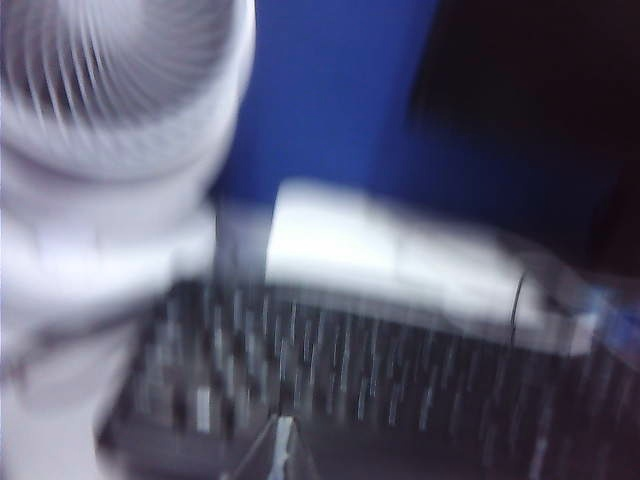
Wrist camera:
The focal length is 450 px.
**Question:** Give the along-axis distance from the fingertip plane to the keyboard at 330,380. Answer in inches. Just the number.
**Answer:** 5.3

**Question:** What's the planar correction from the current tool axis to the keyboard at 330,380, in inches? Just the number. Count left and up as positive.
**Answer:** (-0.4, -5.0)

